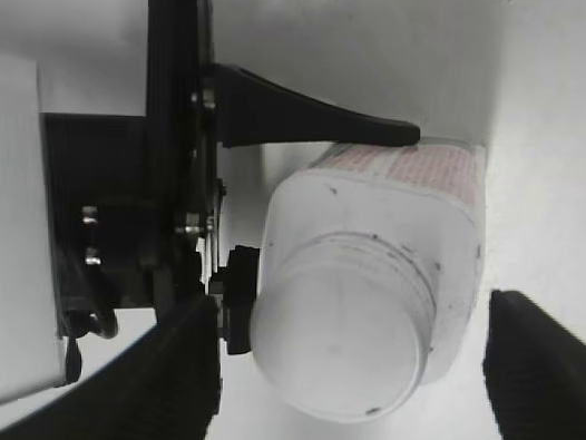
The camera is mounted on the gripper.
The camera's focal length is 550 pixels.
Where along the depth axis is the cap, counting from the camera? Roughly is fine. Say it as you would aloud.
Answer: eleven centimetres
